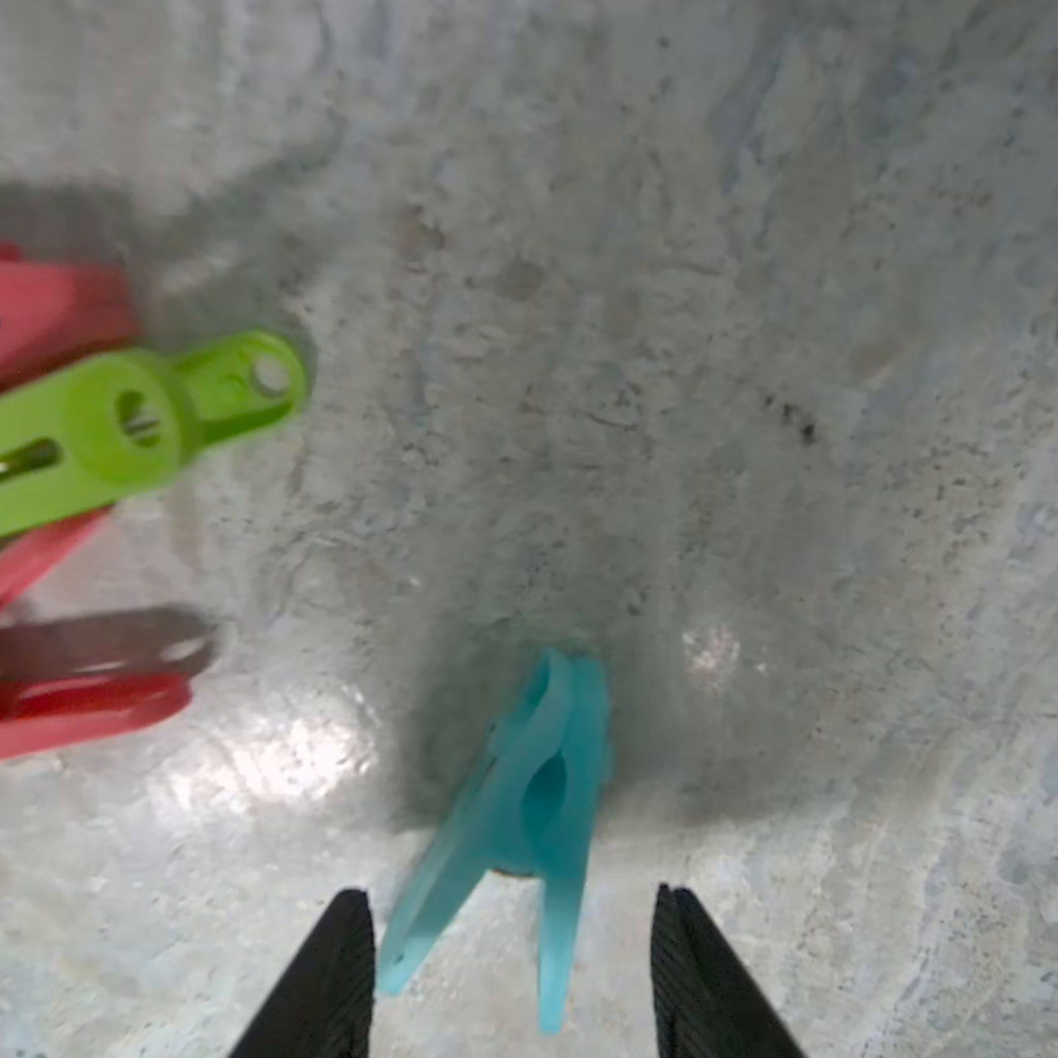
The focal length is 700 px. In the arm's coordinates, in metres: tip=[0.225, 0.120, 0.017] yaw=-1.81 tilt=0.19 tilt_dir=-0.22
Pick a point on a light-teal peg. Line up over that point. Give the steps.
Light-teal peg: pixel (548, 768)
Going straight down, the gripper lands at: (495, 905)
Offset right in the picture ≈ 0.007 m
Offset up in the picture ≈ 0.019 m
Picture right, in the arm's axes = (cos(yaw), sin(yaw)) = (cos(-1.81), sin(-1.81)) = (-0.237, -0.972)
Picture up, in the arm's axes = (-sin(yaw), cos(yaw)) = (0.972, -0.237)
Move = offset right × picture right + offset up × picture up = 0.007 × (-0.237, -0.972) + 0.019 × (0.972, -0.237) = (0.017, -0.011) m
Target = tip + move = (0.225, 0.120) + (0.017, -0.011) = (0.242, 0.109) m
Length of the move = √(0.017² + (-0.011)²) = 0.02025 m
Lined up to begin with (within 0.02 m)? 0.02025 ≥ 0.02, so no
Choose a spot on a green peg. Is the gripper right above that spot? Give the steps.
Green peg: pixel (54, 454)
Going straight down, the gripper lands at: (495, 905)
Offset right in the picture ≈ -0.047 m
Offset up in the picture ≈ 0.062 m
Picture right, in the arm's axes = (cos(yaw), sin(yaw)) = (cos(-1.81), sin(-1.81)) = (-0.237, -0.972)
Picture up, in the arm's axes = (-sin(yaw), cos(yaw)) = (0.972, -0.237)
Move = offset right × picture right + offset up × picture up = -0.047 × (-0.237, -0.972) + 0.062 × (0.972, -0.237) = (0.071, 0.031) m
Target = tip + move = (0.225, 0.120) + (0.071, 0.031) = (0.296, 0.151) m
Length of the move = √(0.071² + 0.031²) = 0.077 m
Lined up (within 0.02 m)? 0.077 ≥ 0.02, so no
